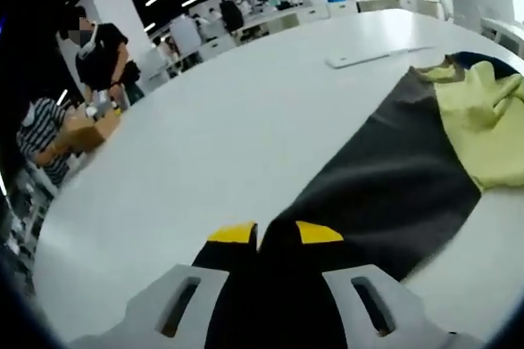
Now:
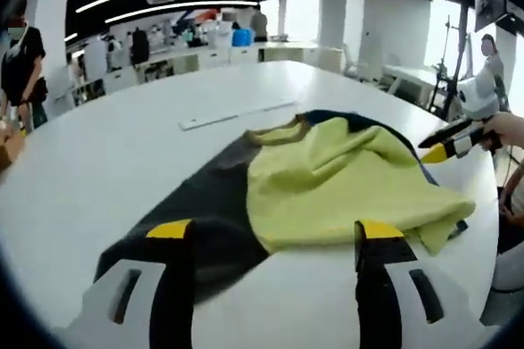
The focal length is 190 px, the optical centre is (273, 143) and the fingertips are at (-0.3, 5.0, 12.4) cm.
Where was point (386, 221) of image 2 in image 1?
out of view
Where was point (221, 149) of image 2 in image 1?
[394, 86]
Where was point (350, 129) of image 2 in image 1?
[495, 75]
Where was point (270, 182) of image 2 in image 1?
[468, 116]
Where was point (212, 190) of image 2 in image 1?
[404, 126]
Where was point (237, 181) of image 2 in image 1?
[427, 117]
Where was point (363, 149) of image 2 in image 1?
[514, 96]
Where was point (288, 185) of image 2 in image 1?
[478, 122]
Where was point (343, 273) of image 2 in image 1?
out of view
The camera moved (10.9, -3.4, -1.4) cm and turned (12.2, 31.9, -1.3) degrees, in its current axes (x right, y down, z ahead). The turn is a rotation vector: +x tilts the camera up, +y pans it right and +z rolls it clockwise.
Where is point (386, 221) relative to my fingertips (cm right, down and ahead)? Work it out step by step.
In image 1: out of view, so can't triangulate
Depth: about 17.2 cm
Right of the camera: about 12.7 cm
Down from the camera: about 8.6 cm
Offset = (right, down, depth) - fingertips = (12.7, 8.6, 17.2) - (-0.3, 5.0, 12.4) = (13.0, 3.6, 4.8) cm
Would closing now pinch that exact spot? no
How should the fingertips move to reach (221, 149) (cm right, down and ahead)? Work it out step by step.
In image 1: (394, 86)
Lens distortion: too large to triangulate
Depth: about 30.2 cm
Right of the camera: about -8.5 cm
Down from the camera: about 0.9 cm
Offset = (right, down, depth) - fingertips = (-8.5, 0.9, 30.2) - (-0.3, 5.0, 12.4) = (-8.2, -4.1, 17.8) cm
Would closing now pinch that exact spot? no
